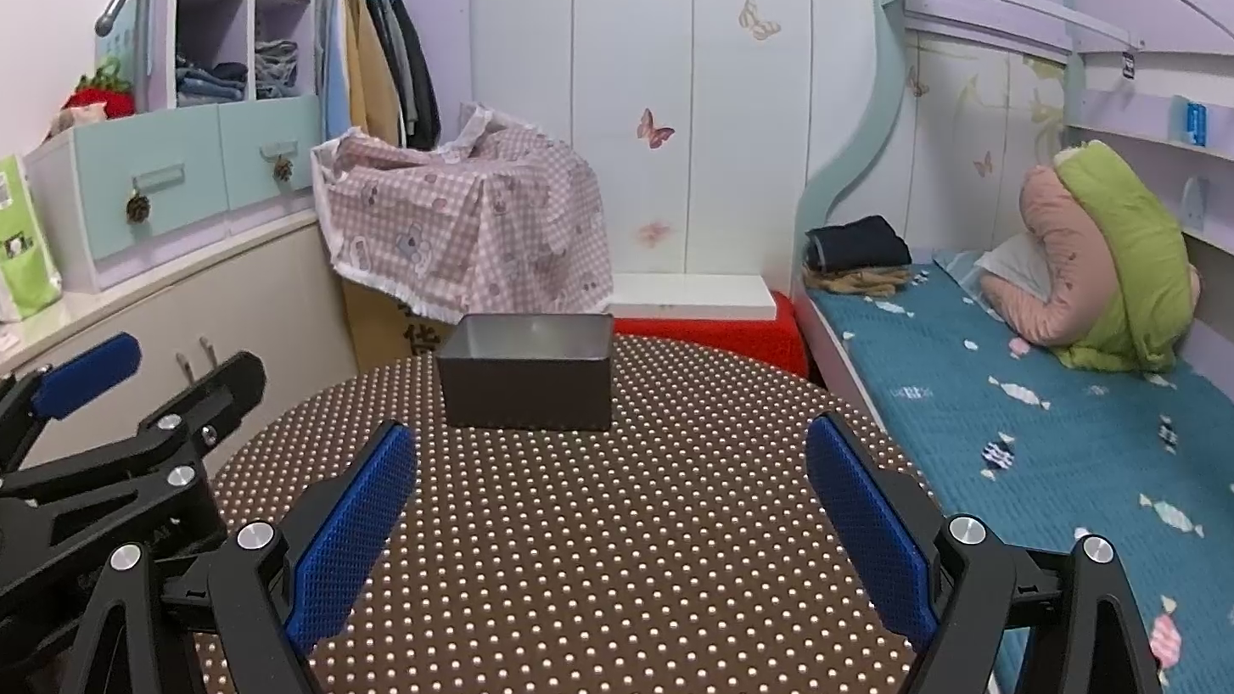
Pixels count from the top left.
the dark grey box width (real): 5.6 in
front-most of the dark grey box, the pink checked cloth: the dark grey box
